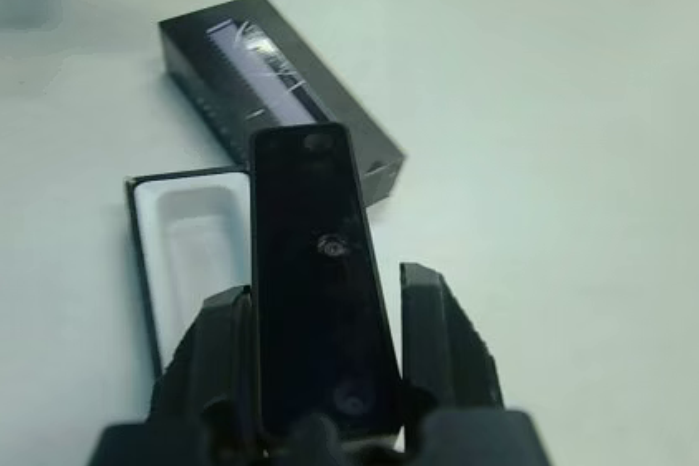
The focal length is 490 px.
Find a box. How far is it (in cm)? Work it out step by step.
Position in the image: (245, 68)
Edges: (227, 150), (323, 65)
Span in the image = √((323 - 227)² + (150 - 65)²) = 128 px
True span ≈ 5.6 cm
Depth = focal length · true span / span in the image = 490 · 5.6 / 128 = 21.4 cm
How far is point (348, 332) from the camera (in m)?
0.10
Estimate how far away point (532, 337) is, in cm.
20.4
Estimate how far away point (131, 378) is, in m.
0.17
